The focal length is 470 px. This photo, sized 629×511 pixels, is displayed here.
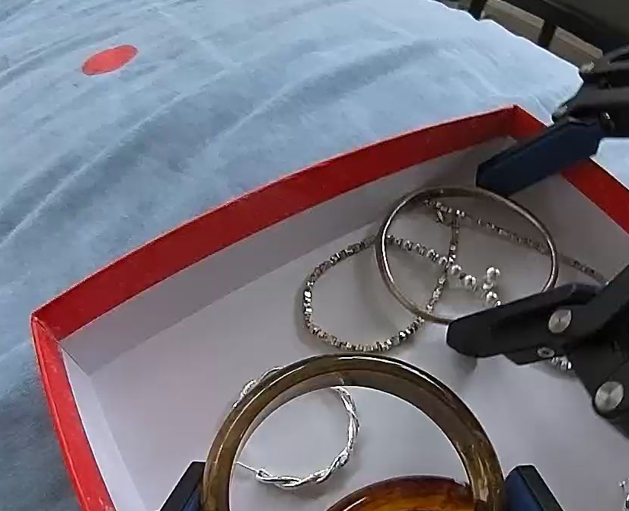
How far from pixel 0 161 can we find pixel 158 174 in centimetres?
12.1

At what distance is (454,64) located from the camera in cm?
27.7

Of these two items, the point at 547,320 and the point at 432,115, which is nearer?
the point at 547,320

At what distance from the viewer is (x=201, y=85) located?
0.852 ft

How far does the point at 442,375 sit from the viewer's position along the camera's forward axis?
142 mm

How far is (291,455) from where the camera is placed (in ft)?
0.41

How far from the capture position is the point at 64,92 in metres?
0.28

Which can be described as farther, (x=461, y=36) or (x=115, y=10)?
(x=115, y=10)

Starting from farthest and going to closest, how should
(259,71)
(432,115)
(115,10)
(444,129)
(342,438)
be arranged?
(115,10), (259,71), (432,115), (444,129), (342,438)

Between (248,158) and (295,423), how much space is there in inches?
4.94

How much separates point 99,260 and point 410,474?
0.14 meters

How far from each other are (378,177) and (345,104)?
0.278ft

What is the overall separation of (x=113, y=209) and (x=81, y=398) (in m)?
0.09

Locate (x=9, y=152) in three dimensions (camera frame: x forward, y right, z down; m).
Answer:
(0.238, -0.184, -0.071)

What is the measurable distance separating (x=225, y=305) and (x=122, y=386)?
45 millimetres

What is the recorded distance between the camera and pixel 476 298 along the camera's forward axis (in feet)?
0.53

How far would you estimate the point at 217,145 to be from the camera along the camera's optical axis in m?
0.22

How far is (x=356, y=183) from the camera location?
0.17 metres

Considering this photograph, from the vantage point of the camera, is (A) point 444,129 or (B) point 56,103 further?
(B) point 56,103

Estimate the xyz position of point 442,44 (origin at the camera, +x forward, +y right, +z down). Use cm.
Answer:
(30.1, 8.5, -15.3)

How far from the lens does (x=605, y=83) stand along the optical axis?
14.5cm

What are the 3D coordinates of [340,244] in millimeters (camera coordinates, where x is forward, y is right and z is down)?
(175, 9, -4)

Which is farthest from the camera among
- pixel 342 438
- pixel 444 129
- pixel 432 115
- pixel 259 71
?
pixel 259 71
